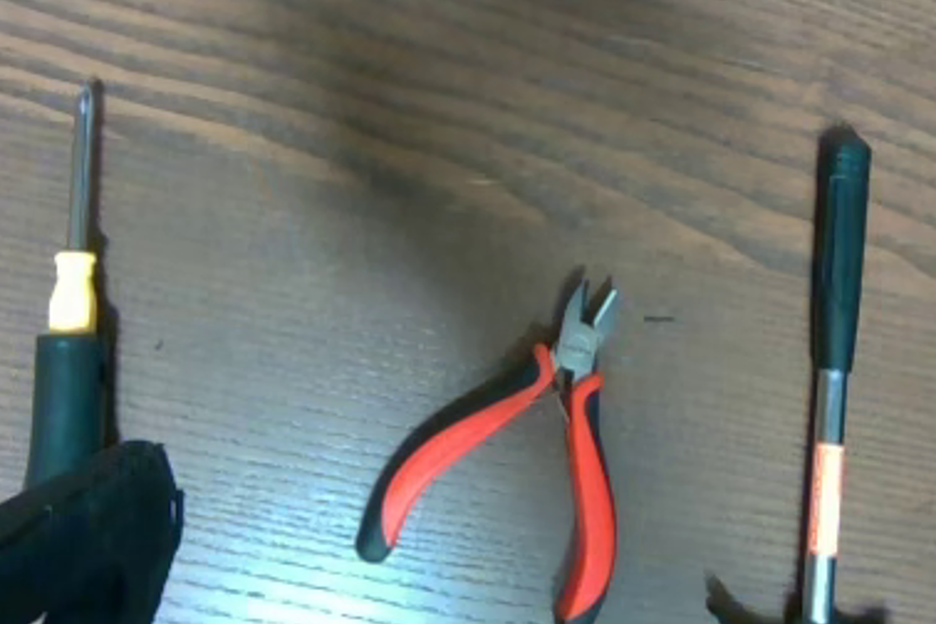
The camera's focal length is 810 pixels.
Going to the screwdriver near (73,352) and then back again, does the gripper move leftward first, in the camera's view?
yes
In a right-to-left scan of the image, is the screwdriver near (73,352) met after or before the midpoint?
after
